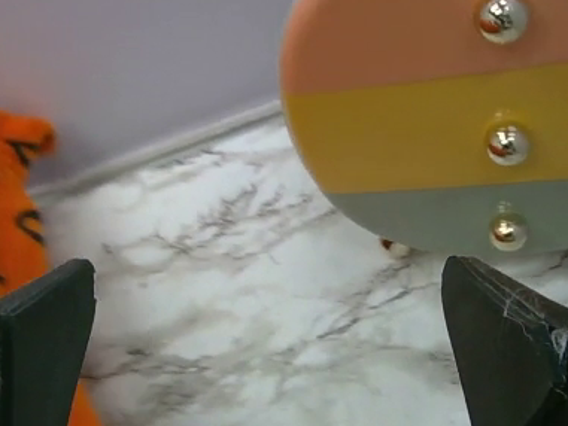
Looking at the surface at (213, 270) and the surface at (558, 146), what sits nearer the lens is the surface at (558, 146).
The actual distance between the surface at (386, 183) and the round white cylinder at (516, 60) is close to 4.2 in.
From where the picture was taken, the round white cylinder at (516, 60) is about 10.2 in away.
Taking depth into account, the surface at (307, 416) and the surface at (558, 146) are 8.8 in apart.
